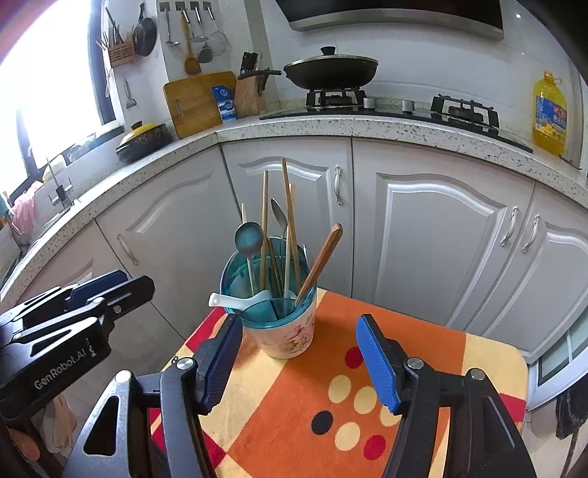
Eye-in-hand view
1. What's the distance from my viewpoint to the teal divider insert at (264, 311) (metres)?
0.286m.
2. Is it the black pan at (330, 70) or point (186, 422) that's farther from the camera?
The black pan at (330, 70).
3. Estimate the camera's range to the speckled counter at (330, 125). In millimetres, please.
429mm.
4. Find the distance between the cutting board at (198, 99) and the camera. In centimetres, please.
73.7cm.
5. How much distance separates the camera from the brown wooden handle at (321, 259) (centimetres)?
22.0cm.
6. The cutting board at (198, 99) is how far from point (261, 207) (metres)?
0.603m.
